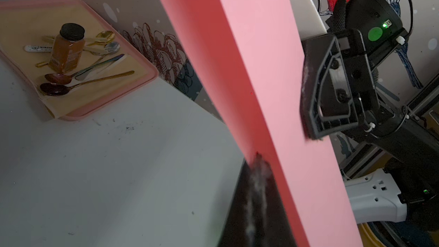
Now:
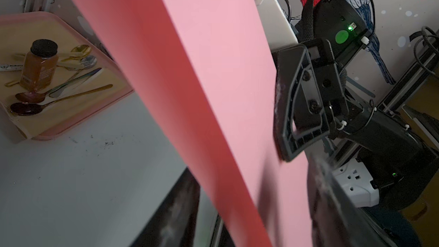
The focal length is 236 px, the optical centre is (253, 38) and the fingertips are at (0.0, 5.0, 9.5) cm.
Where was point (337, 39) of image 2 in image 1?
[369, 36]
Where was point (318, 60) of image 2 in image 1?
[348, 50]
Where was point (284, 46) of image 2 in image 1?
[313, 35]
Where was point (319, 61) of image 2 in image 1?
[349, 52]
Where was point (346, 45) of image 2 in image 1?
[380, 43]
